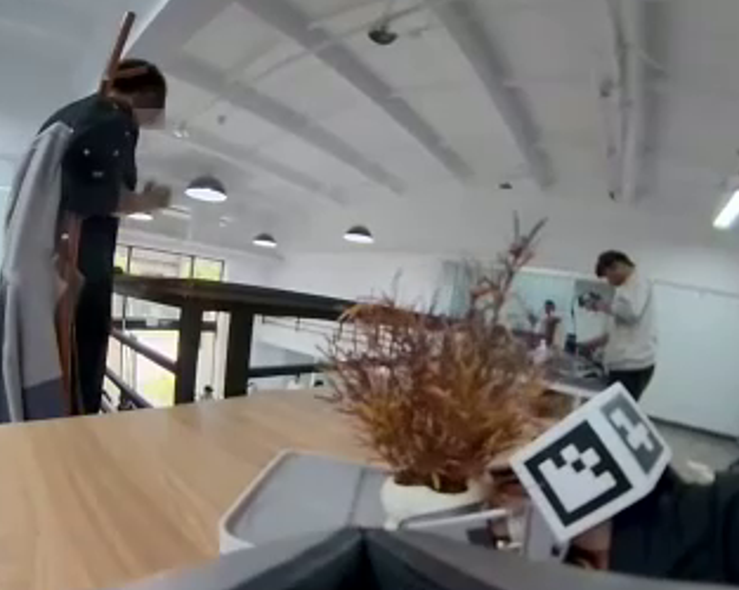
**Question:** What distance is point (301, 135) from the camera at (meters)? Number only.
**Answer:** 4.51

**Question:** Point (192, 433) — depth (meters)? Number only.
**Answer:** 0.48

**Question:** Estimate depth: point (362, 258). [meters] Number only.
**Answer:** 5.97

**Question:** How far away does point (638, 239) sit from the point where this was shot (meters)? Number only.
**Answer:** 4.55

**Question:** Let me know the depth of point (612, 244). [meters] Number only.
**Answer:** 4.71

